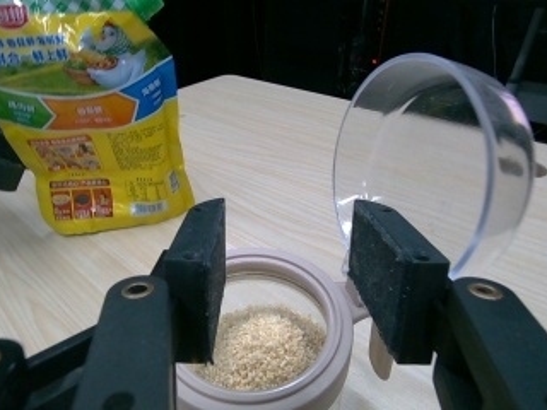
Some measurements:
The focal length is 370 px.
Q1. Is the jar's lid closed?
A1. No

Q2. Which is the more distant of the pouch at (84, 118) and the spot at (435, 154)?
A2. The pouch, it's more distant.

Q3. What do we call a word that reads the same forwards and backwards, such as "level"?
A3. A word that reads the same in both directions is called a palindrome.

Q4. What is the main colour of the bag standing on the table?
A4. Yellow

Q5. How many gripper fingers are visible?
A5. Two

